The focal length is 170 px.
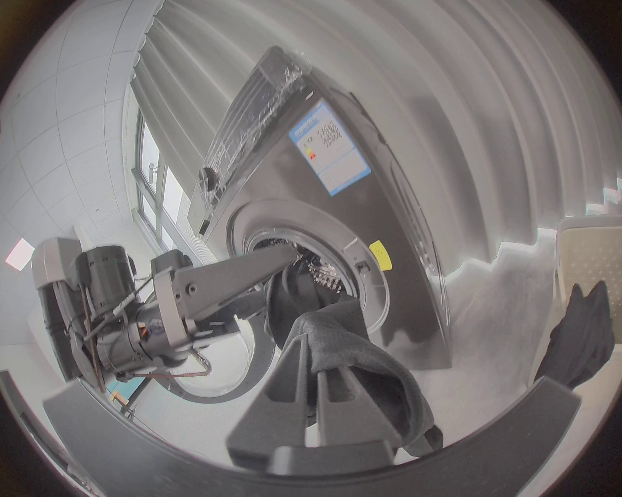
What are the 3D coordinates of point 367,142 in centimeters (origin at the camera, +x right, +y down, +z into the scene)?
(7.3, -13.9, 19.2)

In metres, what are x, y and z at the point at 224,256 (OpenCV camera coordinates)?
(-0.283, 0.027, 0.515)

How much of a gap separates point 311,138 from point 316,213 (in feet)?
0.373

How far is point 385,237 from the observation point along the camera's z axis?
9.35 inches

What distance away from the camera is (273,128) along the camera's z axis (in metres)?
0.212

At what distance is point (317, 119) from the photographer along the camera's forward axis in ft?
0.602

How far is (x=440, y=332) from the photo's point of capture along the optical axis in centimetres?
28.5

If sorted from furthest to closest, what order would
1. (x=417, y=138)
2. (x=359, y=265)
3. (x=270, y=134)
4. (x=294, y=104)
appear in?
1. (x=417, y=138)
2. (x=359, y=265)
3. (x=270, y=134)
4. (x=294, y=104)

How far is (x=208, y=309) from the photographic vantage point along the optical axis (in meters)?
0.080

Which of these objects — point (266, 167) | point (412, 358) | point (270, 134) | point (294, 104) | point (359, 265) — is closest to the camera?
point (294, 104)

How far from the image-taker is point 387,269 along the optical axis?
26.5 centimetres

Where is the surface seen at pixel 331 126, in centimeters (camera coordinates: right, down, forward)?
(2.6, -15.3, 18.2)

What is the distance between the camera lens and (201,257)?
7.543 feet

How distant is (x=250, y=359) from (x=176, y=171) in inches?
53.25

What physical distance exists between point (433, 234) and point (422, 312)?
41.7 cm

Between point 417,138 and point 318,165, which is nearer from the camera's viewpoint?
point 318,165

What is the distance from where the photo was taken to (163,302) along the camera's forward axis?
76 mm

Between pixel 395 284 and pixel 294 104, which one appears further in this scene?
pixel 395 284

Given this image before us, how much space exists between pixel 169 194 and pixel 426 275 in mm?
2721

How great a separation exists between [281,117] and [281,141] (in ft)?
0.116

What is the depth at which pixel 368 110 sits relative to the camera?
43.1cm

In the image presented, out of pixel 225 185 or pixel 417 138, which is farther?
pixel 417 138

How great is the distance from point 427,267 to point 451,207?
0.504 m
